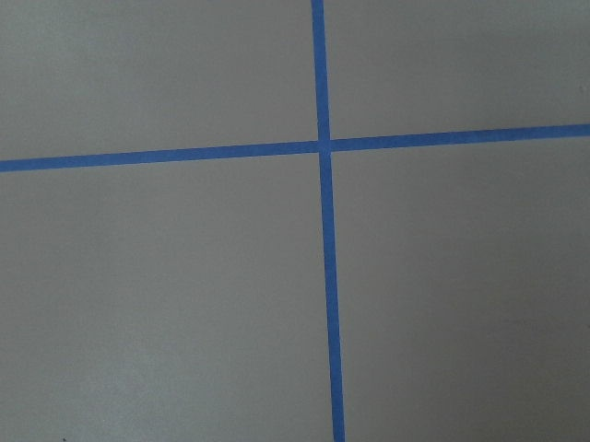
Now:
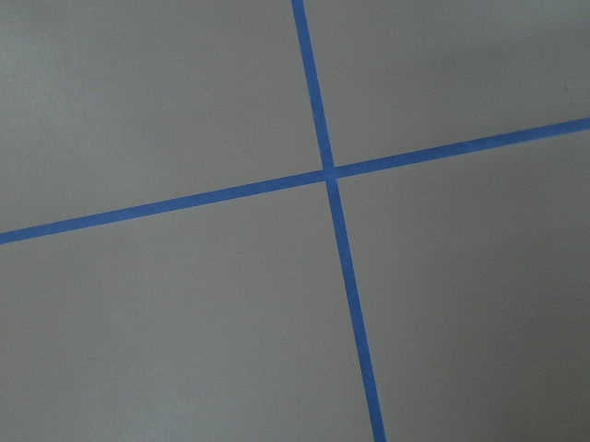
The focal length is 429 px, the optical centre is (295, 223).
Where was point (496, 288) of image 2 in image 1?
[476, 285]
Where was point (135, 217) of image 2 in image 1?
[122, 164]
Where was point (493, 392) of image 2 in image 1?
[457, 388]
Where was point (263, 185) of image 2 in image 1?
[255, 148]
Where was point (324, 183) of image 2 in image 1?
[317, 155]
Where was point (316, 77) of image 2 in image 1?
[324, 43]
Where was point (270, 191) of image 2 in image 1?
[261, 156]
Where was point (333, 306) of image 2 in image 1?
[309, 280]
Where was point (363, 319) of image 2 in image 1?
[338, 297]
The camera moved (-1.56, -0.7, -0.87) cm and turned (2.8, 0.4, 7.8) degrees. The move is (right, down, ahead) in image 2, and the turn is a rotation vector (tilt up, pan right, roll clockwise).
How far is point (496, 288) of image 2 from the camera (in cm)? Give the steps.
Same point in image 1: (476, 285)
Lens distortion: small
Without the rotation = (476, 285) rotated by (-2.8, -0.4, -7.8) degrees = (482, 281)
Disparity in x = 482 − 496 = -14 px
Pixels from centre = 482 − 295 = 187 px
Depth = (focal length × move right − pixels from centre × move ahead) ÷ disparity = (429 × (-1.56) − 187 × (-0.87)) ÷ (-14) = (-669.24 − (-162.69)) ÷ (-14) = -506.55 ÷ (-14) = 36.2 cm
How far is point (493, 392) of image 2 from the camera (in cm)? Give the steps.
Same point in image 1: (457, 388)
Lens distortion: small
Without the rotation = (457, 388) rotated by (-2.8, -0.4, -7.8) degrees = (479, 388)
Disparity in x = 479 − 493 = -14 px
Pixels from centre = 479 − 295 = 184 px
Depth = (focal length × move right − pixels from centre × move ahead) ÷ disparity = (429 × (-1.56) − 184 × (-0.87)) ÷ (-14) = (-669.24 − (-160.08)) ÷ (-14) = -509.16 ÷ (-14) = 36.4 cm
